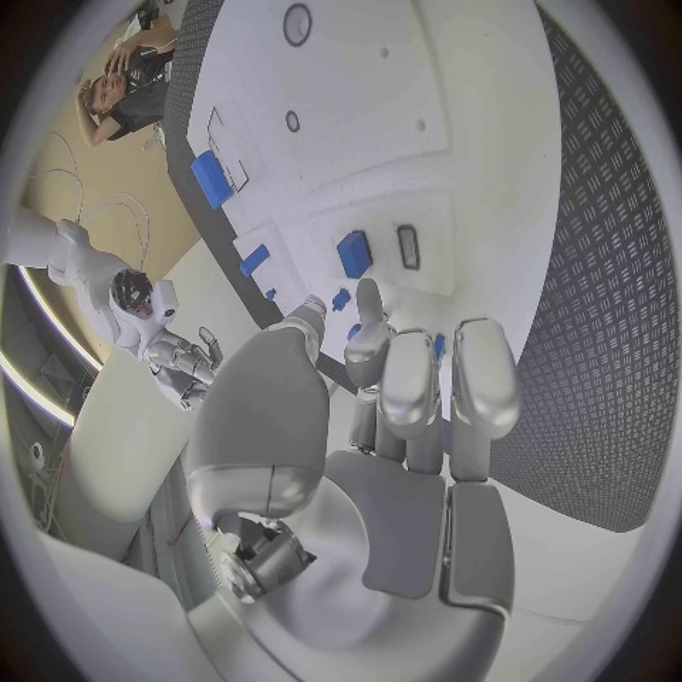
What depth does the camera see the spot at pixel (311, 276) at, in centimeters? Approx. 21.4 centimeters.
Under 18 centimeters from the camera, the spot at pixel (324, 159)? Yes.
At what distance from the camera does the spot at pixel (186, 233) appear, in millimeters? Approx. 1047 millimeters.
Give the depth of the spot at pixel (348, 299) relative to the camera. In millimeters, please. Approx. 195 millimeters.
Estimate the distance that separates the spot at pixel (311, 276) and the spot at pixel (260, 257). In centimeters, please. Approx. 6.5 centimeters.
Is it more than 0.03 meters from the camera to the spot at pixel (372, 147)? Yes.
